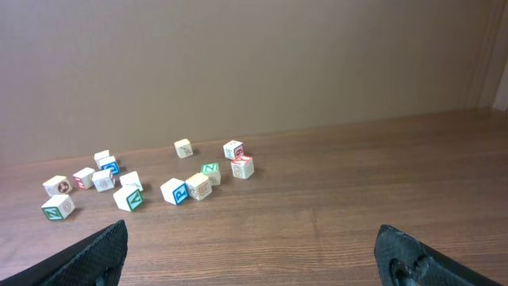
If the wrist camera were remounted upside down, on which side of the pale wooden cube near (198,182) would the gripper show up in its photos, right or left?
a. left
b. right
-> a.
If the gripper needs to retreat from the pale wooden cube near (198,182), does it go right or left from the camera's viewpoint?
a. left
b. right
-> b.
